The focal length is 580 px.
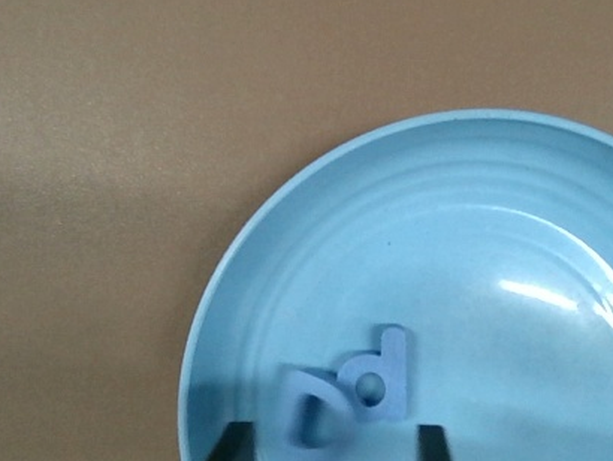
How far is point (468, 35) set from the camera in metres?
0.207

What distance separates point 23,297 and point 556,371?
0.195m

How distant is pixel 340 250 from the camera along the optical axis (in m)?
0.203

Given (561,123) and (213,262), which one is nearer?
(561,123)

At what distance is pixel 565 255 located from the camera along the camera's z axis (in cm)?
19.9

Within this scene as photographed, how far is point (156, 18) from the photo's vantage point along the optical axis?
0.712 ft

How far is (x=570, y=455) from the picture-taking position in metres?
0.199

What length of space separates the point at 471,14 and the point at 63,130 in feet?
0.502

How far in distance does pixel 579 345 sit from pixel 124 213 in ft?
0.561

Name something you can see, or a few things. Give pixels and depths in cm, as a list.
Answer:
- blue plate [592,380]: 19.8 cm

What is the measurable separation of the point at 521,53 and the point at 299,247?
0.107 m

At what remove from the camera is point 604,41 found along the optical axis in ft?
0.665

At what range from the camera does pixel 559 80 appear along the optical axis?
0.204 m

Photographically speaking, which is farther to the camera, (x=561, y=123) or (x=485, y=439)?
(x=485, y=439)

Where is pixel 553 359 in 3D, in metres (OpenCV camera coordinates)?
(0.090, 0.047, 0.200)

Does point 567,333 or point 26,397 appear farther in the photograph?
point 26,397

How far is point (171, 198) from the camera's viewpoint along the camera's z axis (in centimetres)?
21.6

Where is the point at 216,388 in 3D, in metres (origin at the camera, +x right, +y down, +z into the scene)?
(-0.030, 0.053, 0.196)
